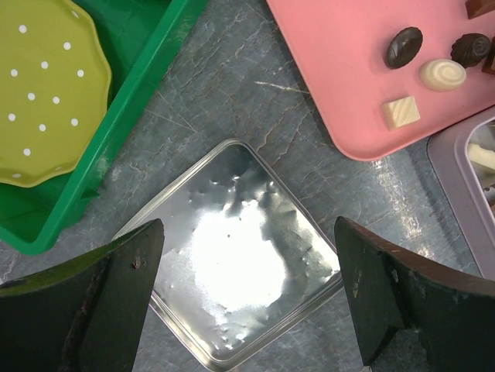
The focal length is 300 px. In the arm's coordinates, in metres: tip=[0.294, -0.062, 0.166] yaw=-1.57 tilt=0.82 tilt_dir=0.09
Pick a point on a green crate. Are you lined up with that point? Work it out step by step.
Green crate: at (141, 32)
Spot straight below the gripper: (265, 196)
Gap right in the image ≈ -0.120 m
Gap up in the image ≈ 0.161 m
Image right, in the arm's axes = (cos(yaw), sin(yaw)) = (cos(-1.57), sin(-1.57)) = (0.001, -1.000)
Image up, in the arm's axes = (-sin(yaw), cos(yaw)) = (1.000, 0.001)
Move = gap right · image right + gap up · image up = -0.120 · (0.001, -1.000) + 0.161 · (1.000, 0.001) = (0.161, 0.120) m
New position = tip + move = (0.294, -0.062) + (0.161, 0.120) = (0.455, 0.058) m
Distance to move = √(0.161² + 0.120²) = 0.201 m
Lined up (within 0.02 m)? 0.201 ≥ 0.02, so no
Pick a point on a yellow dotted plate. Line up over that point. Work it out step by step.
Yellow dotted plate: at (56, 75)
Spot straight below the gripper: (265, 196)
Gap right in the image ≈ -0.205 m
Gap up in the image ≈ 0.121 m
Image right, in the arm's axes = (cos(yaw), sin(yaw)) = (cos(-1.57), sin(-1.57)) = (0.001, -1.000)
Image up, in the arm's axes = (-sin(yaw), cos(yaw)) = (1.000, 0.001)
Move = gap right · image right + gap up · image up = -0.205 · (0.001, -1.000) + 0.121 · (1.000, 0.001) = (0.121, 0.205) m
New position = tip + move = (0.294, -0.062) + (0.121, 0.205) = (0.415, 0.143) m
Distance to move = √(0.121² + 0.205²) = 0.238 m
Lined up already (within 0.02 m)? 0.238 ≥ 0.02, so no
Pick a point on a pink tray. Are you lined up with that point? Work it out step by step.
Pink tray: at (337, 39)
Spot straight below the gripper: (265, 196)
Gap right in the image ≈ 0.068 m
Gap up in the image ≈ 0.147 m
Image right, in the arm's axes = (cos(yaw), sin(yaw)) = (cos(-1.57), sin(-1.57)) = (0.001, -1.000)
Image up, in the arm's axes = (-sin(yaw), cos(yaw)) = (1.000, 0.001)
Move = gap right · image right + gap up · image up = 0.068 · (0.001, -1.000) + 0.147 · (1.000, 0.001) = (0.147, -0.068) m
New position = tip + move = (0.294, -0.062) + (0.147, -0.068) = (0.441, -0.130) m
Distance to move = √(0.147² + (-0.068)²) = 0.162 m
Lined up (within 0.02 m)? 0.162 ≥ 0.02, so no
